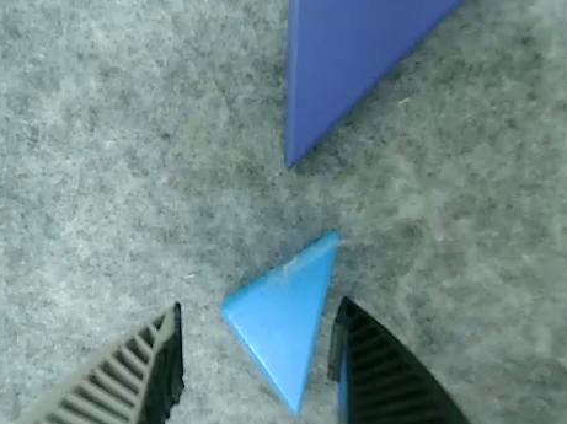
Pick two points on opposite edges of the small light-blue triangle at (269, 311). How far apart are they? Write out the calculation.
Physical size ≈ 2.4 cm
Edge pixels: (226, 301), (320, 324)
Size in the image = √((320 − 226)² + (324 − 301)²) = 97 px
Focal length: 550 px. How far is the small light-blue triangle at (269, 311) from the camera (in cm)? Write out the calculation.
Distance = focal length × physical size ÷ size in the image = 550 × 2.4 ÷ 97 = 13.6 cm
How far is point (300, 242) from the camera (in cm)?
14.1
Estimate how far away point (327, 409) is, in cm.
15.2
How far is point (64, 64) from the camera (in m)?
0.133
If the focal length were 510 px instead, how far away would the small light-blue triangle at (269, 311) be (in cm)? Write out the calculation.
Distance = focal length × physical size ÷ size in the image = 510 × 2.4 ÷ 97 = 12.6 cm
